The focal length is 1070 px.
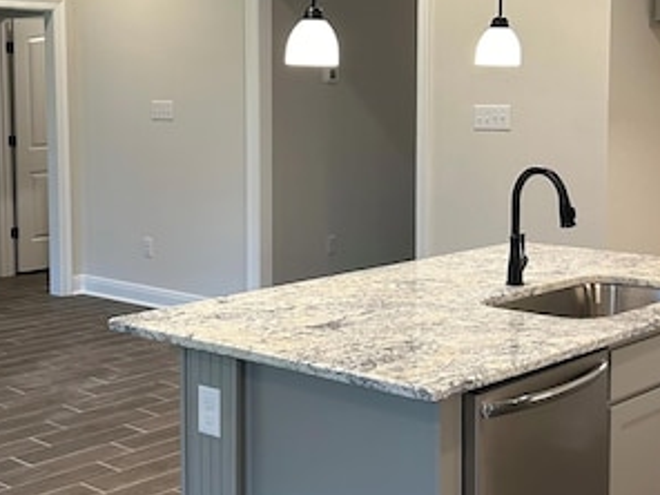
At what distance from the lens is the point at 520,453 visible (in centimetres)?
243

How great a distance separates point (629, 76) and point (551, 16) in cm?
46

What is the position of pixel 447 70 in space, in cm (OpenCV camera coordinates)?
(59, -90, 544)

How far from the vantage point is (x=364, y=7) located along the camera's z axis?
24.1 feet

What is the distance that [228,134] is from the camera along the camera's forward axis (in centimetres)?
662

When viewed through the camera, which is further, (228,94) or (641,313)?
(228,94)

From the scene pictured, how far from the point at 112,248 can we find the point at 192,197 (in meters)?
0.92

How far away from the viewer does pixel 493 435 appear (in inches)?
92.3

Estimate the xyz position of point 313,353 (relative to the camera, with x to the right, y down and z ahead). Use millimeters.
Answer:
(-39, 232, 2382)

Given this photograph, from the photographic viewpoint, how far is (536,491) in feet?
8.19

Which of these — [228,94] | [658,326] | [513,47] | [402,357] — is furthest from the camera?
[228,94]

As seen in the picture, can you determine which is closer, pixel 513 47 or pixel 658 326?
pixel 658 326

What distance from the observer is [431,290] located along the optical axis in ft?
10.4

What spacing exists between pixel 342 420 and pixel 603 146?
117 inches

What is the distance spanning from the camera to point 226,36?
654 cm

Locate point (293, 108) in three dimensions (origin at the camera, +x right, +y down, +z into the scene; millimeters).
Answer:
(-239, -898, 6860)

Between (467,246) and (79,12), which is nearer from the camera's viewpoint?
(467,246)

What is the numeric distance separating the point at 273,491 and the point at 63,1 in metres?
5.58

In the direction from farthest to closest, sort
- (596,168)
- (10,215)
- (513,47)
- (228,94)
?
1. (10,215)
2. (228,94)
3. (596,168)
4. (513,47)

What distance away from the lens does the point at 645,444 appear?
9.54 ft

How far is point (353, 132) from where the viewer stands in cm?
739

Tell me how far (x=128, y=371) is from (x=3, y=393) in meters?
0.69

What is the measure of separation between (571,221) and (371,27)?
4.69 meters
